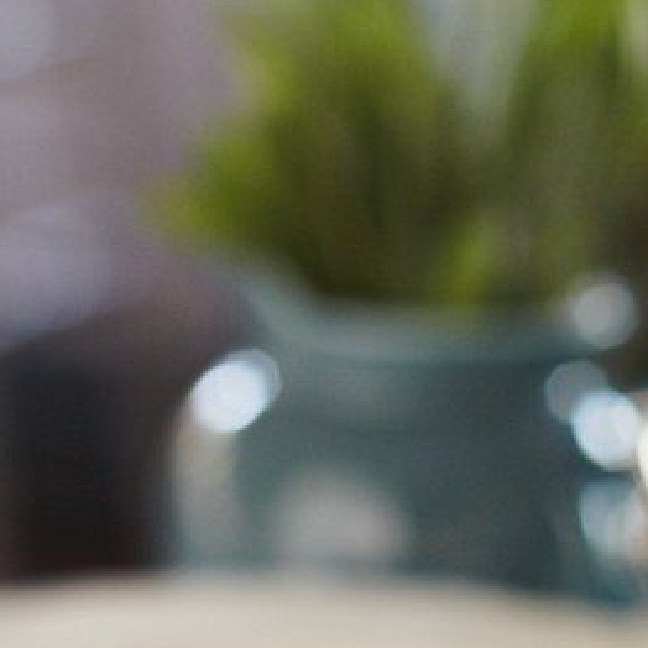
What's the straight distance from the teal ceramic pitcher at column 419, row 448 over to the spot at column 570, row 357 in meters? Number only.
0.04
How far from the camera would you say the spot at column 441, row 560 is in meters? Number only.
1.26
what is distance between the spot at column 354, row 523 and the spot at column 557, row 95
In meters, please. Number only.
0.12
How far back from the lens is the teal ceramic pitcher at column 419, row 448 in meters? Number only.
1.25
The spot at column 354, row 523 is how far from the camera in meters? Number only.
1.26
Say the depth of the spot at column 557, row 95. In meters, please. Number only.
1.27
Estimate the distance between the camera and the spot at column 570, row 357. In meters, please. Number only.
1.24
